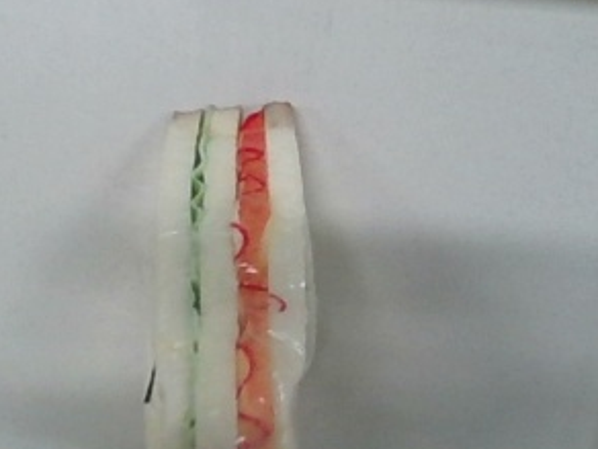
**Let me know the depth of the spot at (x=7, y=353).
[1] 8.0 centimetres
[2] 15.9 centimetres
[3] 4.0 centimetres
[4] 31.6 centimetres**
4

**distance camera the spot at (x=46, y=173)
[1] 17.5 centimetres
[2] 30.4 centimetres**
2

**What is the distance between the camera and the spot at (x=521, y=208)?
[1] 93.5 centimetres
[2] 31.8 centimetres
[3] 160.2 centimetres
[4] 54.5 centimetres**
2

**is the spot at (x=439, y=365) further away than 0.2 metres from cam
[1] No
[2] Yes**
2

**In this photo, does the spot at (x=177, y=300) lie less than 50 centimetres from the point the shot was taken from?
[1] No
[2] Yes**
2

